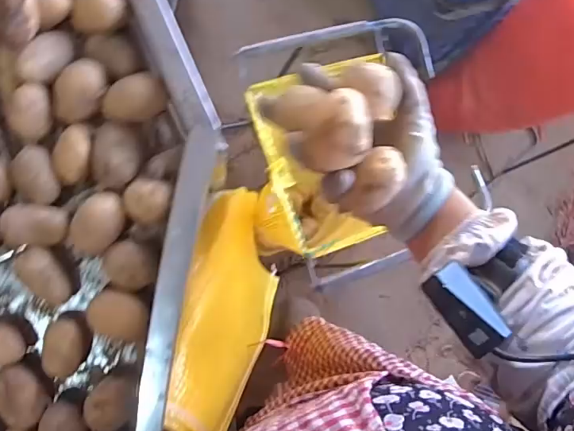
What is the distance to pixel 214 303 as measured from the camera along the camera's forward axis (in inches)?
24.64

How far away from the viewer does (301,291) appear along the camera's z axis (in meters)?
1.260

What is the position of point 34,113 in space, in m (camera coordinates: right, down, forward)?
(-0.243, -0.090, 0.413)

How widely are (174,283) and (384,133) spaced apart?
22.0 cm

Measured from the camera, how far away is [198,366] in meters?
0.573

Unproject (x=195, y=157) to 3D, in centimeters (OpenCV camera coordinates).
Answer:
(-8.1, -5.0, 42.1)

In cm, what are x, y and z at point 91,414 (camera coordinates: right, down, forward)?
(-18.9, 19.6, 41.8)

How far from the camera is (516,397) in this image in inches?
12.79

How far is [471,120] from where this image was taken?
124.8 cm

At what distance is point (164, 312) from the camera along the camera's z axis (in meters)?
0.415

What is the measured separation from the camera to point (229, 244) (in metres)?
0.679

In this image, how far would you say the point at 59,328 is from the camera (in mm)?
416

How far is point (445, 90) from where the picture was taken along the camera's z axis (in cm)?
129.8
